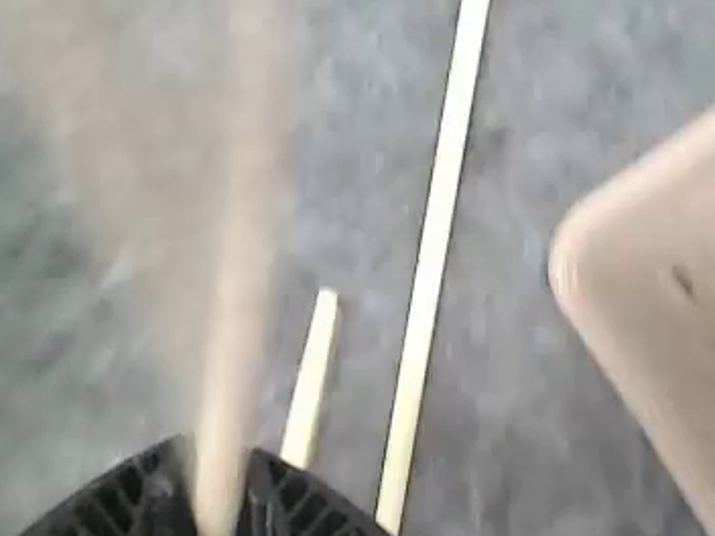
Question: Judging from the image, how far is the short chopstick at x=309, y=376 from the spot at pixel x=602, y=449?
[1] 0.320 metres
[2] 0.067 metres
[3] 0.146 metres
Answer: [2] 0.067 metres

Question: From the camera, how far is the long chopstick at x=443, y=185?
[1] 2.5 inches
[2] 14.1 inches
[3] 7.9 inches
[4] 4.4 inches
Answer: [3] 7.9 inches

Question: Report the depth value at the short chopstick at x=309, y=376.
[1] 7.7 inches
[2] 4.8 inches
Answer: [1] 7.7 inches

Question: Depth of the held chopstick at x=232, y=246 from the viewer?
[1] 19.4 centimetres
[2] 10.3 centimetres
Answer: [1] 19.4 centimetres

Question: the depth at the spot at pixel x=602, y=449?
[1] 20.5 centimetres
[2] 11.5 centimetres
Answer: [1] 20.5 centimetres

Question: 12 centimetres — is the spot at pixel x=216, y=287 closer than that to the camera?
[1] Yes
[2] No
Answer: [2] No

